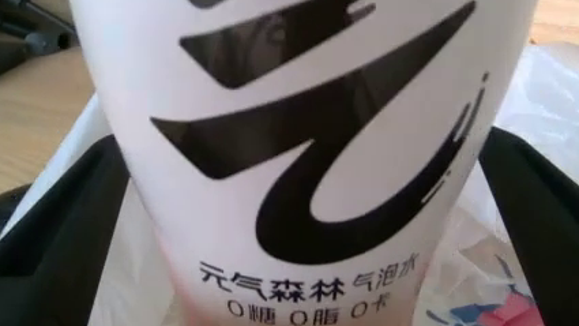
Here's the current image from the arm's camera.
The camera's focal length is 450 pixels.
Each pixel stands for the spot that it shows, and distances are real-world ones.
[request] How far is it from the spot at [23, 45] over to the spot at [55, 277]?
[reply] approx 0.436m
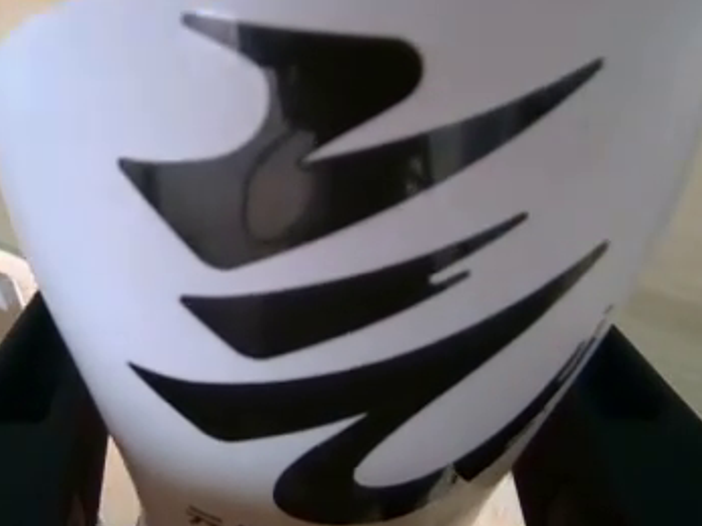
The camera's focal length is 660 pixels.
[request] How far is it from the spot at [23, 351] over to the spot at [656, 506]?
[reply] approx 0.078m
